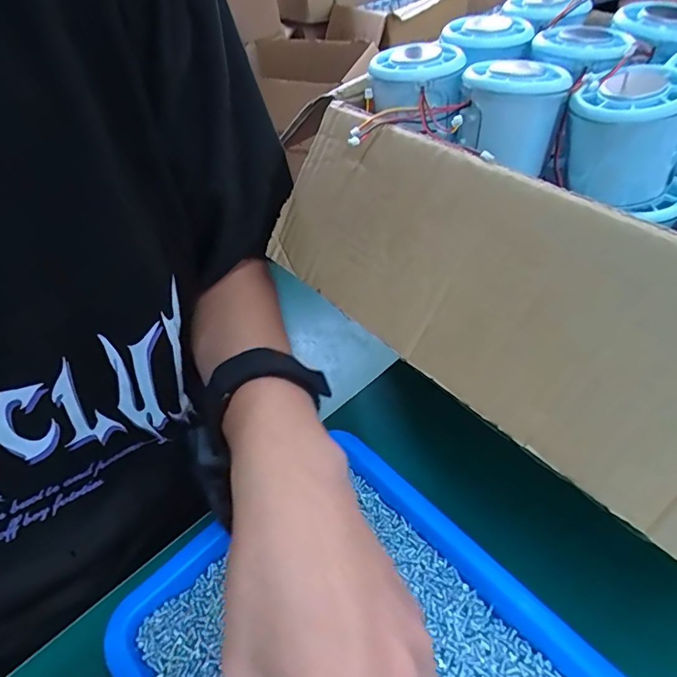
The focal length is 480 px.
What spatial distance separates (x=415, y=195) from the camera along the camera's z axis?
0.245 m

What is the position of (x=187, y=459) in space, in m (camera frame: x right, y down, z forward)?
(-0.108, 0.087, 0.344)

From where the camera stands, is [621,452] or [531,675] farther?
[531,675]

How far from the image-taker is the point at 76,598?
0.324 meters

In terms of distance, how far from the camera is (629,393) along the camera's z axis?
0.622 ft

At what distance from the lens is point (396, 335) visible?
0.249 meters

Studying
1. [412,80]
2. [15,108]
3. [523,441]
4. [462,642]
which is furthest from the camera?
[412,80]

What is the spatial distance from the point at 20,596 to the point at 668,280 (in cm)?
39.2

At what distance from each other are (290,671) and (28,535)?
0.712 ft

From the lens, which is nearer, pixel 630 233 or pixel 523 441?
pixel 630 233

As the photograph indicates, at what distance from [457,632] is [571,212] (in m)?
0.212

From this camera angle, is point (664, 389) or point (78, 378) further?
point (78, 378)

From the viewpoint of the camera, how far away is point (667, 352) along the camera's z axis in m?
0.182

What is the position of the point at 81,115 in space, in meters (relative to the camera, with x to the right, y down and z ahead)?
(-0.099, -0.087, 0.185)

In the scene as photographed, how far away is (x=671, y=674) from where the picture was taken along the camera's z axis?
9.15 inches

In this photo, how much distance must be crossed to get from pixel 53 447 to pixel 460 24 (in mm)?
354

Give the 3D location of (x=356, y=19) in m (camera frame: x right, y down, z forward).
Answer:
(0.074, -1.325, 1.985)

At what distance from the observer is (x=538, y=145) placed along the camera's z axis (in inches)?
10.83

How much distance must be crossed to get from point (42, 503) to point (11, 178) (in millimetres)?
197

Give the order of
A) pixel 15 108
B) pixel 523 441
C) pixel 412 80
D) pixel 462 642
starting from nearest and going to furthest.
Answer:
pixel 15 108, pixel 523 441, pixel 462 642, pixel 412 80

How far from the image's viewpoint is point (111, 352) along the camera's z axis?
0.855 feet

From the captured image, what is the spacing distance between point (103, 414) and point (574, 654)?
275mm

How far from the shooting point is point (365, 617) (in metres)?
0.165
